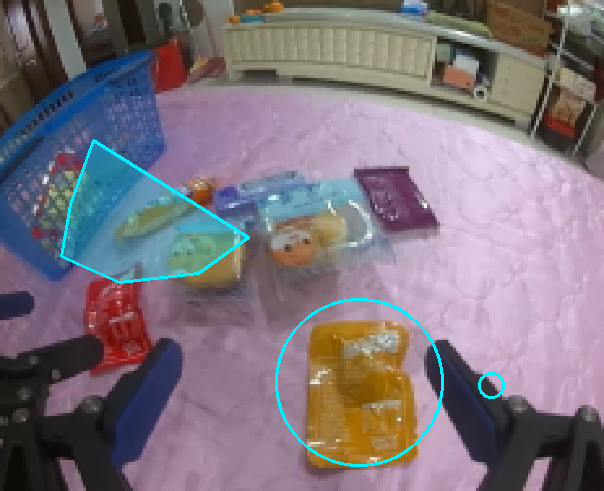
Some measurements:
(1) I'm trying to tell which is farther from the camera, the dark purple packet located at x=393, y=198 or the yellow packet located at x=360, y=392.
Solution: the dark purple packet
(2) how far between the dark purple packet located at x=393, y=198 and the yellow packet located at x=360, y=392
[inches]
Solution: 6.1 inches
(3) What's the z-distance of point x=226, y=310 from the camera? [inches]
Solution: 7.5 inches
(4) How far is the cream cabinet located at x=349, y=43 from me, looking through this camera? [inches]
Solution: 46.6 inches
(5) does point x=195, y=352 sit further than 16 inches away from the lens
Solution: no
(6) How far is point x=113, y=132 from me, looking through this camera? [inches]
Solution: 9.1 inches
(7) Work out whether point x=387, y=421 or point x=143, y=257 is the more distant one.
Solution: point x=143, y=257
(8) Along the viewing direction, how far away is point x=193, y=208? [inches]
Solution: 9.9 inches
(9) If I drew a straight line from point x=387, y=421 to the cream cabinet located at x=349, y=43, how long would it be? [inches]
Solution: 59.6 inches
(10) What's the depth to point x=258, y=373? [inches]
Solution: 6.5 inches
